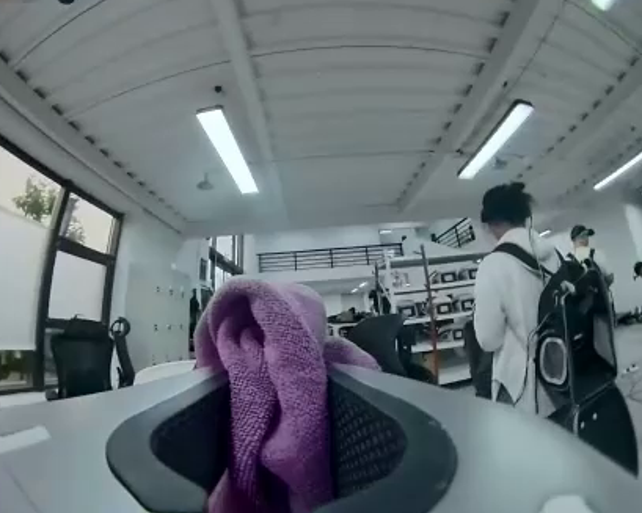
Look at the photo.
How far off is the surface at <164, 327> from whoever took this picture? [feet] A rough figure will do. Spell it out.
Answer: Eight feet
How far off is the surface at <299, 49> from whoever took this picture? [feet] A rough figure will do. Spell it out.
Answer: Four feet
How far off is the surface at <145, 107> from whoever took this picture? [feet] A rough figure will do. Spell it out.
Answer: Five feet
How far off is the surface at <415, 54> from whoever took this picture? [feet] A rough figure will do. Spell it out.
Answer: Five feet
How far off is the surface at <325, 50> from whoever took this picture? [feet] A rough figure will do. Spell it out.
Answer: Four feet
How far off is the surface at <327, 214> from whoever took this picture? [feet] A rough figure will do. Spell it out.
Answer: Thirteen feet
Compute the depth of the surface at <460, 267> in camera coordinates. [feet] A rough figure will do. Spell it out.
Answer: Eleven feet
